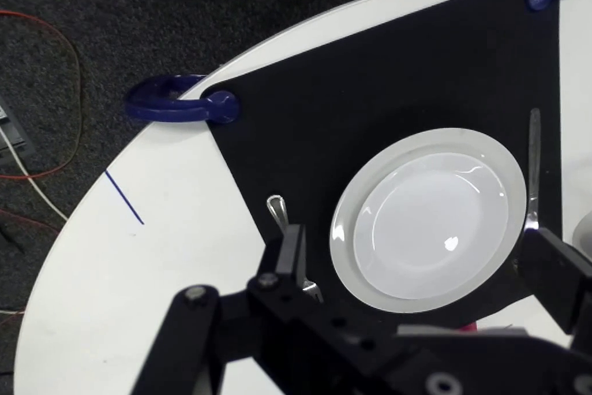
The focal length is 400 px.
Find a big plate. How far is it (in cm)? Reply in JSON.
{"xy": [347, 256], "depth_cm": 44.8}
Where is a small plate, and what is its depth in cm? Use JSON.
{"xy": [431, 226], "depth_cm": 47.1}
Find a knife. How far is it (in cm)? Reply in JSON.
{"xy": [535, 151], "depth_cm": 46.7}
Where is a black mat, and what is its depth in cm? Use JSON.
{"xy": [373, 88], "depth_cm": 39.3}
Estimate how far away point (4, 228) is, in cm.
115.0
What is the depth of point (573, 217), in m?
0.531
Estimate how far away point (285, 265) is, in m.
0.124
